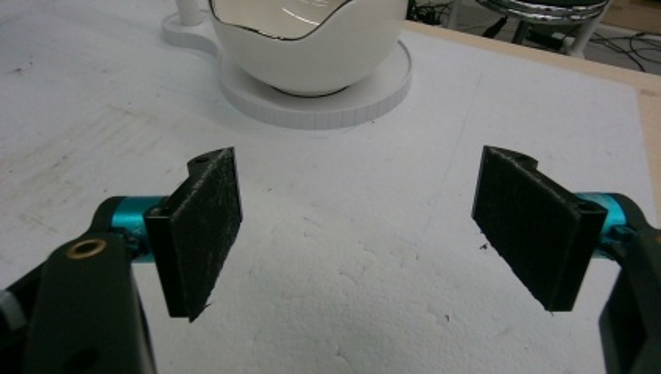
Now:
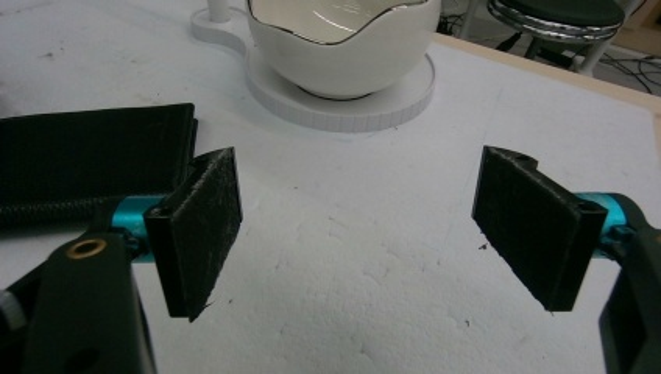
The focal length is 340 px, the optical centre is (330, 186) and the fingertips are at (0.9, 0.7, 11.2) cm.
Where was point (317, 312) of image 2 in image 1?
[291, 316]
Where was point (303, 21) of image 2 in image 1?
[270, 18]
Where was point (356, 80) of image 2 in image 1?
[327, 75]
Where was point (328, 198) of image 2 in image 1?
[302, 198]
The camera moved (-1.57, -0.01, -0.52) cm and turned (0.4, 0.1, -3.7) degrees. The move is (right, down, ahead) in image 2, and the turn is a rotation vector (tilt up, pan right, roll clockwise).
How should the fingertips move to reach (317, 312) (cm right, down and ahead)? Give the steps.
In image 1: (291, 316)
Lens distortion: small
Without the rotation = (291, 316) rotated by (-0.4, -0.1, 3.7) degrees = (282, 316)
Parallax in x = 282 - 317 = -35 px
Pixels from centre = 282 - 330 = -48 px
Depth = (focal length × move right - pixels from centre × move ahead) / parallax = (340 × (-1.57) - (-48) × (-0.52)) / (-35) = (-533.8 - 24.96) / (-35) = -558.76 / (-35) = 16.0 cm
Right of the camera = (x - centre x) × depth / focal length = (317 - 330) × 16.0 / 340 = -0.6 cm
Down from the camera = (y - centre y) × depth / focal length = (312 - 186) × 16.0 / 340 = 5.9 cm
From the fingertips = (right, down, depth) - fingertips = (-0.6, 5.9, 16.0) - (0.9, 0.7, 11.2) = (-1.5, 5.2, 4.8) cm
Between the fingers? no
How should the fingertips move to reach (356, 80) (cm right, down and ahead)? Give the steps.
In image 1: (327, 75)
Lens distortion: small
Without the rotation = (327, 75) rotated by (-0.4, -0.1, 3.7) degrees = (333, 78)
Parallax in x = 333 - 356 = -23 px
Pixels from centre = 333 - 330 = 3 px
Depth = (focal length × move right - pixels from centre × move ahead) / parallax = (340 × (-1.57) - 3 × (-0.52)) / (-23) = (-533.8 - (-1.56)) / (-23) = -532.24 / (-23) = 23.1 cm
Right of the camera = (x - centre x) × depth / focal length = (356 - 330) × 23.1 / 340 = 1.8 cm
Down from the camera = (y - centre y) × depth / focal length = (80 - 186) × 23.1 / 340 = -7.2 cm
From the fingertips = (right, down, depth) - fingertips = (1.8, -7.2, 23.1) - (0.9, 0.7, 11.2) = (0.9, -7.9, 11.9) cm
Between the fingers? no
